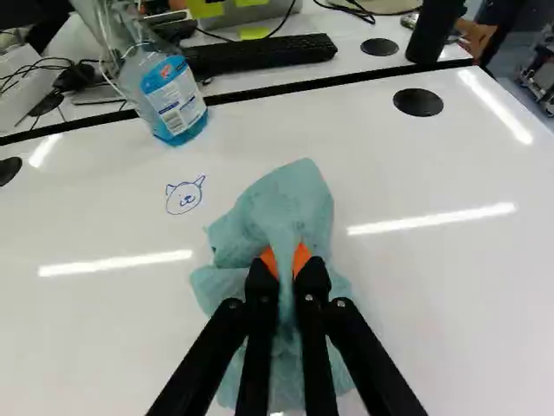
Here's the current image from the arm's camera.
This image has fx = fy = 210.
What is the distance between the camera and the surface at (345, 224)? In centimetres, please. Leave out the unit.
27.7
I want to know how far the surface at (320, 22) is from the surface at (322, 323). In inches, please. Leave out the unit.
30.4
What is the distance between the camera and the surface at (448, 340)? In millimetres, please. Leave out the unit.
205
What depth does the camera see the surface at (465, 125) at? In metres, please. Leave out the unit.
0.351
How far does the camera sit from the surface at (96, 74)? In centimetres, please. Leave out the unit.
48.2
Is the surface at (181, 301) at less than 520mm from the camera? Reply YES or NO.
YES
